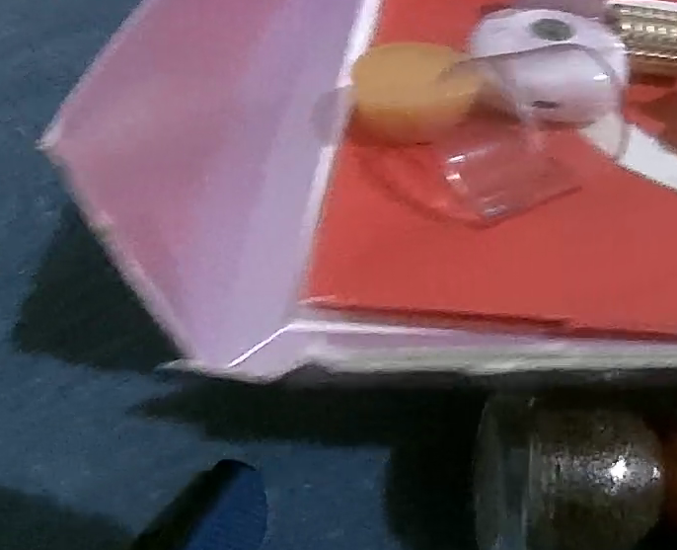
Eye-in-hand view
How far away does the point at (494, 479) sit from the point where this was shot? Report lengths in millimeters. 94
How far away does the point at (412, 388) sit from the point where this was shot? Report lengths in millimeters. 127
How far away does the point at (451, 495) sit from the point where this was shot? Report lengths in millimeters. 113
